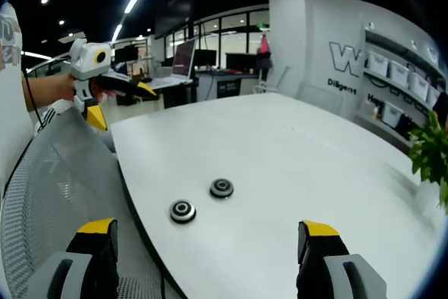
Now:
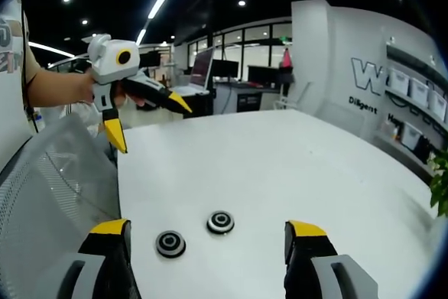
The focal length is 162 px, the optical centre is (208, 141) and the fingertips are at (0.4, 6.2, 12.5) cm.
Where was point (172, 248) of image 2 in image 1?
[184, 214]
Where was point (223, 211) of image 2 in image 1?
[223, 178]
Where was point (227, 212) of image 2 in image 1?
[226, 179]
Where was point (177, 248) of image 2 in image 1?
[189, 214]
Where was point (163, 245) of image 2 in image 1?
[177, 212]
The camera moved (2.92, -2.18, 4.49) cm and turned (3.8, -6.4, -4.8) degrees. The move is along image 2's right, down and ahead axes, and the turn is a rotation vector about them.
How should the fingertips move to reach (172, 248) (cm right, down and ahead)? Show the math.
Match in image 1: (184, 214)
Lens distortion: too large to triangulate
Depth ≈ 18.4 cm
Right of the camera ≈ -5.0 cm
Down from the camera ≈ 14.8 cm
Offset = (right, down, depth) - fingertips = (-5.0, 14.8, 18.4) - (0.4, 6.2, 12.5) = (-5.4, 8.6, 5.9) cm
Between the fingers? no
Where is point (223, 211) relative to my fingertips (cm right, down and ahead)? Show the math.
Match in image 1: (223, 178)
Lens distortion: too large to triangulate
Depth ≈ 25.4 cm
Right of the camera ≈ 2.5 cm
Down from the camera ≈ 11.8 cm
Offset = (right, down, depth) - fingertips = (2.5, 11.8, 25.4) - (0.4, 6.2, 12.5) = (2.1, 5.6, 12.9) cm
Between the fingers? no
